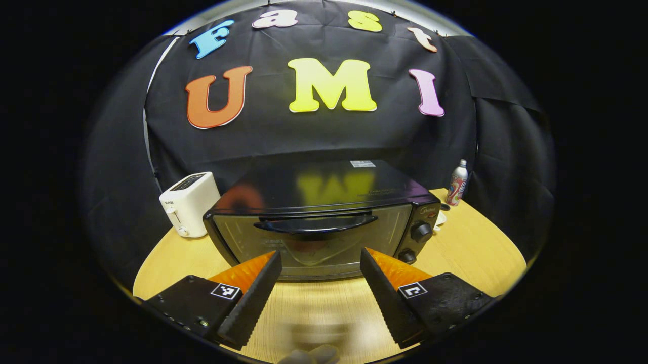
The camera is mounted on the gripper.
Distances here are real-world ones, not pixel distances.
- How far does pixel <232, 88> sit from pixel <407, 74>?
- Estimated: 72.9 cm.
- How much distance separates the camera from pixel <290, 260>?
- Maybe 20.5 cm.
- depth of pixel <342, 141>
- About 54.2 cm from the camera.
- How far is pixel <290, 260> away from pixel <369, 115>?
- 56.6 cm
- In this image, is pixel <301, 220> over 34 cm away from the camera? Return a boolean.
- False
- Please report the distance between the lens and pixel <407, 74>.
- Around 47.8 cm.
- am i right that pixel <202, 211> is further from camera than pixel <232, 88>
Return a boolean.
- False
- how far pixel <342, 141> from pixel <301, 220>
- Somewhere around 44.4 cm.
